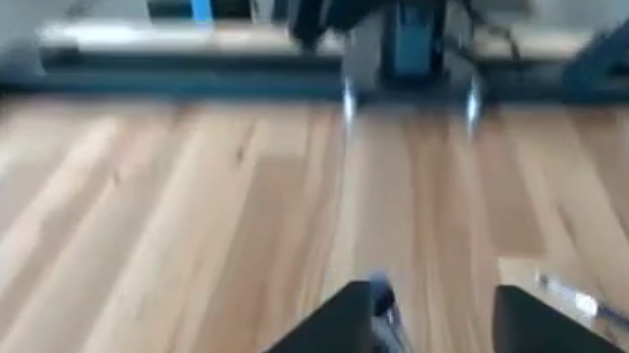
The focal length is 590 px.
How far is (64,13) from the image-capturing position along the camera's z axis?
10.488 feet

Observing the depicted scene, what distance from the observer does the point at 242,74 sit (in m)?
0.551

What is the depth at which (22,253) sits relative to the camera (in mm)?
383

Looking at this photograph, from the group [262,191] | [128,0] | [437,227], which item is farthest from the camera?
[128,0]

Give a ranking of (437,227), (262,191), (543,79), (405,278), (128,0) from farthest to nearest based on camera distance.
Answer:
(128,0), (543,79), (262,191), (437,227), (405,278)

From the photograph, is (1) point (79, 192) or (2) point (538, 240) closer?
(2) point (538, 240)

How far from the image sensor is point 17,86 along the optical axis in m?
0.562

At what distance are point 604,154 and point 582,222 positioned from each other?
97 mm

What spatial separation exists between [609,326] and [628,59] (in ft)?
1.094

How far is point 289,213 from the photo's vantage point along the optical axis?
402mm

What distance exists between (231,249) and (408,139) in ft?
0.586

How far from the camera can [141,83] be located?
21.84 inches

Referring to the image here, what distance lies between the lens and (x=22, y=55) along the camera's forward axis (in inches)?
23.08

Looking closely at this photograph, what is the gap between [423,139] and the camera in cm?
47.4

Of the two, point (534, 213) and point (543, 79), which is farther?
point (543, 79)

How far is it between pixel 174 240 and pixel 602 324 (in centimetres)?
26.0

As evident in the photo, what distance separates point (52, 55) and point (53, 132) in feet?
0.373

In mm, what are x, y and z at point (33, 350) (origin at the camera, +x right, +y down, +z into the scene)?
(-142, 89, 316)

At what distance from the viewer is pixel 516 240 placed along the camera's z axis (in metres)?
0.363

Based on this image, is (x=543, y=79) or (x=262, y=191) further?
(x=543, y=79)

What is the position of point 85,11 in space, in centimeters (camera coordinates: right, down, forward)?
(-114.9, -83.0, 322.1)

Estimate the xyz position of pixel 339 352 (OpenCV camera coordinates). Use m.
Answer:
(0.003, 0.022, 0.074)

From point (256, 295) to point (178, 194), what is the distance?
4.73 inches
